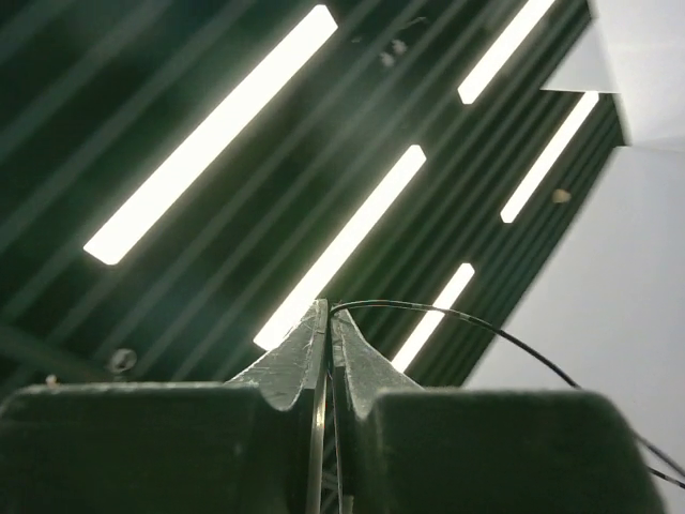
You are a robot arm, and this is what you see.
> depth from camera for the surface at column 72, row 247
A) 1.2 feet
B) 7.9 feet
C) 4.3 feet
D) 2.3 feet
C
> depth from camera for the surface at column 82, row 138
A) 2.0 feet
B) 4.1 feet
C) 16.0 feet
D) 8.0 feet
B
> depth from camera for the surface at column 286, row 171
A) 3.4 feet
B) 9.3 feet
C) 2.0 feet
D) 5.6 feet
D
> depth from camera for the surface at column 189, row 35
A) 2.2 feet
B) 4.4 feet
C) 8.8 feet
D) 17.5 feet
B
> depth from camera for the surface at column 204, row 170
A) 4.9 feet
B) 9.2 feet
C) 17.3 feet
A
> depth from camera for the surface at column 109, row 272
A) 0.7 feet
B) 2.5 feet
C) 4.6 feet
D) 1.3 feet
C
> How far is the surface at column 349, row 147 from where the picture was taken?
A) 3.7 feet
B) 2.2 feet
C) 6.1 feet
C
